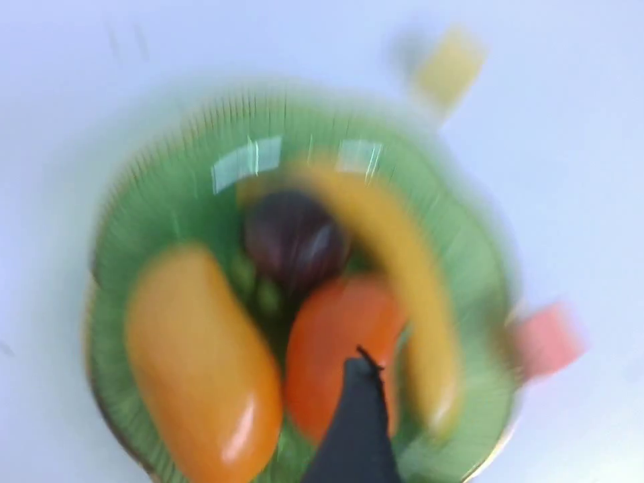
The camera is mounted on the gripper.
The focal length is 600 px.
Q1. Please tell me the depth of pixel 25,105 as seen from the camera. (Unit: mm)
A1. 390

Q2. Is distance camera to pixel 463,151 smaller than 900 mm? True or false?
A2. True

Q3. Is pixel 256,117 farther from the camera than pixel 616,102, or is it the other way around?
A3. pixel 616,102

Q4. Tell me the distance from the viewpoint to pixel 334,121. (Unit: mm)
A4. 446

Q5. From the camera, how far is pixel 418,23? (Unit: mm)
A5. 537

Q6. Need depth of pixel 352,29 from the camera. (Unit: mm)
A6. 509

